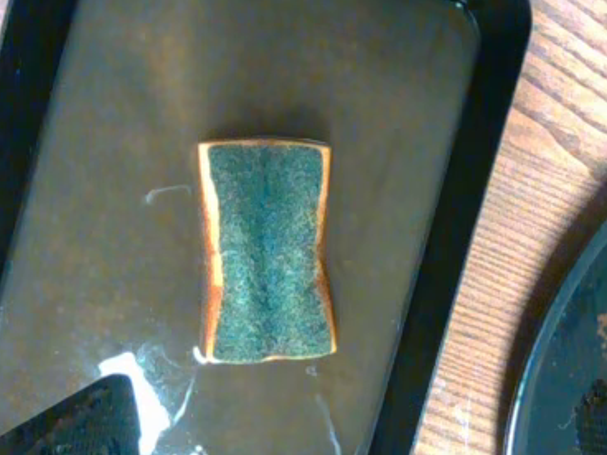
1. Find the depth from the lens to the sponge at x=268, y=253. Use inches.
8.8 inches
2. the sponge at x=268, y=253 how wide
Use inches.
2.0 inches
